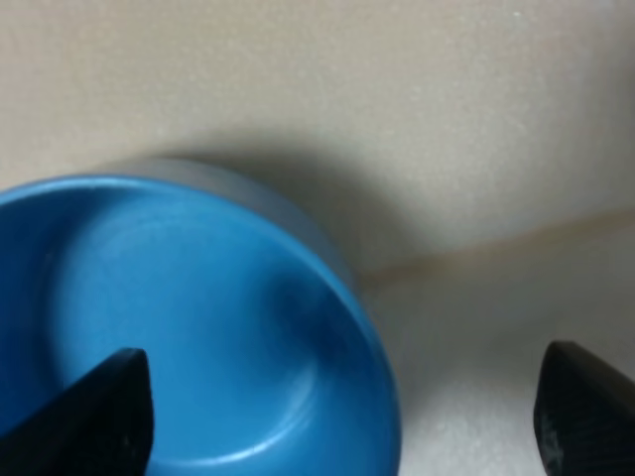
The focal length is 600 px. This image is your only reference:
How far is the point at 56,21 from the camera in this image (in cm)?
15.8

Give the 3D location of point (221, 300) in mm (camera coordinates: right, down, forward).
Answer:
(-28, 17, 168)

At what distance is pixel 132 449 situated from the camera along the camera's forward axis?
0.11 m

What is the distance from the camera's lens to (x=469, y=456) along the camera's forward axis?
0.18m

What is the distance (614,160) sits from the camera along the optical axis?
0.17m

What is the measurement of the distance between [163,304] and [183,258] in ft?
0.05

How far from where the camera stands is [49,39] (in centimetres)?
15.9

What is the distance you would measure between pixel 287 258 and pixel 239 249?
13mm

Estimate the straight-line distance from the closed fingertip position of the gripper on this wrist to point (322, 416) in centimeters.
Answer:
4.7

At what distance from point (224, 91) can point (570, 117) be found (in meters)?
0.09

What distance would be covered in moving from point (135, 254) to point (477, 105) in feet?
0.33

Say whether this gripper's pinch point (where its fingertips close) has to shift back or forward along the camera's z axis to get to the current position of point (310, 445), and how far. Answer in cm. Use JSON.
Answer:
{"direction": "forward", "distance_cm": 4.3}

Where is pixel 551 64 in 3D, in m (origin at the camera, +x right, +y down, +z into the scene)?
(0.061, -0.047, 0.161)

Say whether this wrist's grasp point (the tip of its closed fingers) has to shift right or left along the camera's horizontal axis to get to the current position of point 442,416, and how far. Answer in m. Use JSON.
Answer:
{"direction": "right", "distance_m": 0.031}

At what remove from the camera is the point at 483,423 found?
17.8 centimetres

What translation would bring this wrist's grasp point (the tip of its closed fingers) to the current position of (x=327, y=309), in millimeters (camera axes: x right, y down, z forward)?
(-2, -11, 41)

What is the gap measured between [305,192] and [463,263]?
0.05m

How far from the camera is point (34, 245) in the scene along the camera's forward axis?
15.5 cm

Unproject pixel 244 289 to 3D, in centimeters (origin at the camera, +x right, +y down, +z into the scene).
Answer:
(-2.2, 1.3, 16.7)

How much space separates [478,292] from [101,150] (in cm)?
11.1

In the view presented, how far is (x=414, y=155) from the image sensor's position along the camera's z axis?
0.17m

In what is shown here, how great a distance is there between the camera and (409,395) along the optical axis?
0.18 meters
